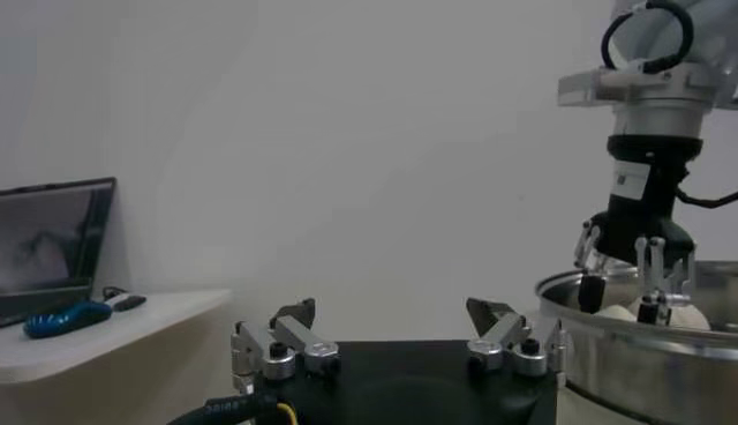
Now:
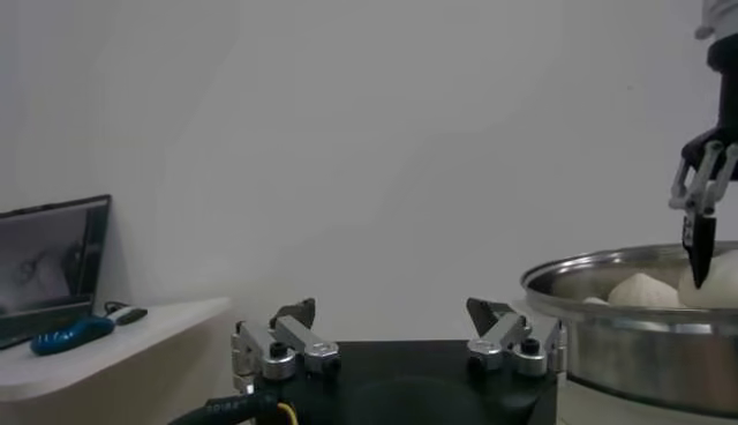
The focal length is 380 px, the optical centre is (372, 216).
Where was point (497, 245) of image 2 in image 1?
[507, 251]
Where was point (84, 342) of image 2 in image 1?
[80, 327]
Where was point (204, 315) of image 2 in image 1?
[204, 306]
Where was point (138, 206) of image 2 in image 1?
[143, 191]
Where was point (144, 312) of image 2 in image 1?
[143, 299]
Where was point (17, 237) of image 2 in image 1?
[18, 216]
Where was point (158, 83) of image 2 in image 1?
[169, 67]
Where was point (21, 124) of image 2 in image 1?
[28, 101]
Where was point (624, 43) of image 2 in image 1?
hidden
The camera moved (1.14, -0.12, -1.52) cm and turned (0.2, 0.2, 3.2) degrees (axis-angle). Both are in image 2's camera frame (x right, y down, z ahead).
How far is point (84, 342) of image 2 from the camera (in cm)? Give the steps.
Same point in image 1: (80, 327)
Lens distortion: small
Without the rotation = (80, 327) rotated by (-0.2, -0.2, -3.2) degrees = (84, 345)
Disparity in y = 345 − 342 = 3 px, too small to triangulate
Depth ≈ 48.7 cm
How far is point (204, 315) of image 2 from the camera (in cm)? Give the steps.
Same point in image 1: (204, 306)
Lens distortion: small
Without the rotation = (204, 306) rotated by (-0.2, -0.2, -3.2) degrees = (208, 317)
Disparity in x = 208 − 204 = 4 px, too small to triangulate
Depth ≈ 60.8 cm
